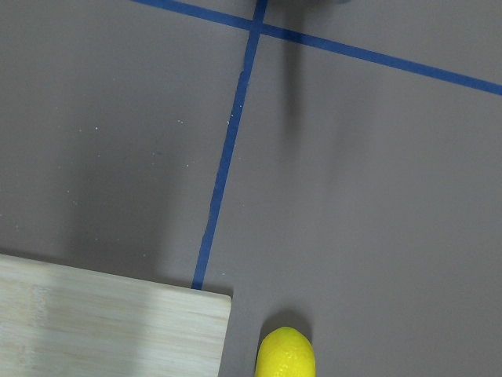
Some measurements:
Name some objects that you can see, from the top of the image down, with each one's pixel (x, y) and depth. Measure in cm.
light wooden board: [56, 320]; 33.2 cm
yellow lemon: [285, 352]; 32.4 cm

